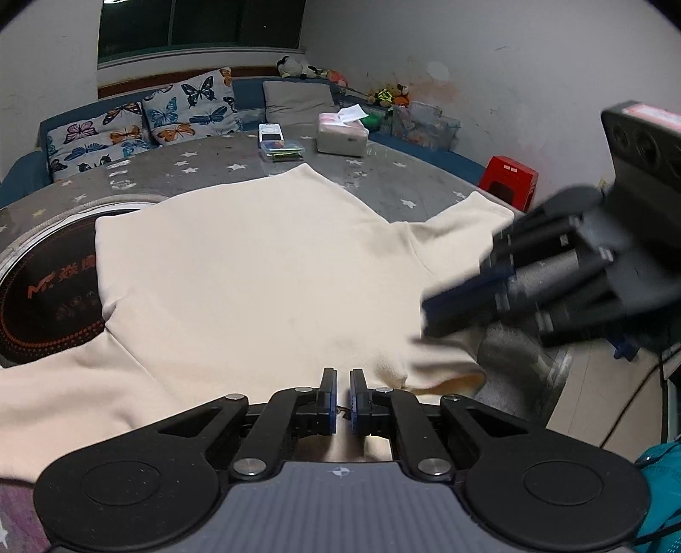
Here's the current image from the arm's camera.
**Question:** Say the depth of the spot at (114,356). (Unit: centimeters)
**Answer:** 15.2 cm.

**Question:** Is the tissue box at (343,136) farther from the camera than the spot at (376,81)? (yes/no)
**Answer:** No.

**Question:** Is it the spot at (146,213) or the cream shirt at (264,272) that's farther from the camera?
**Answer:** The spot at (146,213).

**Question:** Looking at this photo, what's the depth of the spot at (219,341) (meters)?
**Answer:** 0.181 m.

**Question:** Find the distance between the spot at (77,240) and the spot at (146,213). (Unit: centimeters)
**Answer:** 8.9 cm.

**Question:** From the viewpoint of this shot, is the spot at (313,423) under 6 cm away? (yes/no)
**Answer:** No.

